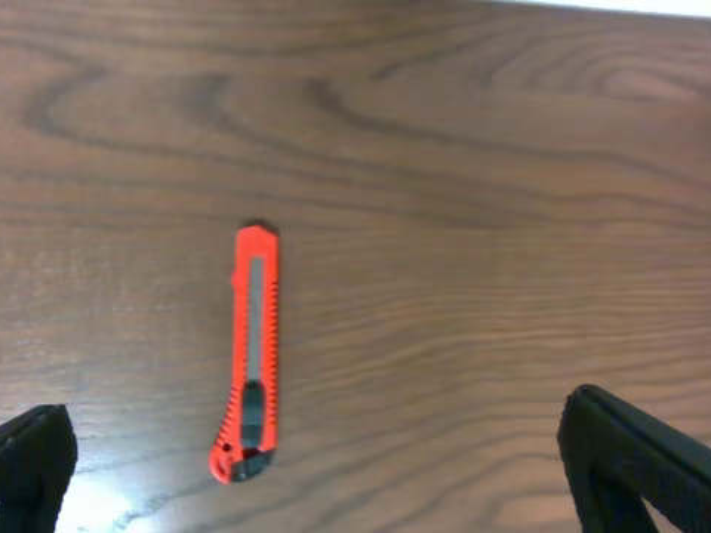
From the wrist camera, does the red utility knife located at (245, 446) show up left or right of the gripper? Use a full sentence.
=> Aligning the TCP with the red utility knife located at (245, 446) requires a shift to the left.
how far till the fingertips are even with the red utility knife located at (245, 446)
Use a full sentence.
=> In the gripper's forward direction, the gap from the tips to the red utility knife located at (245, 446) measures 13.7 centimeters.
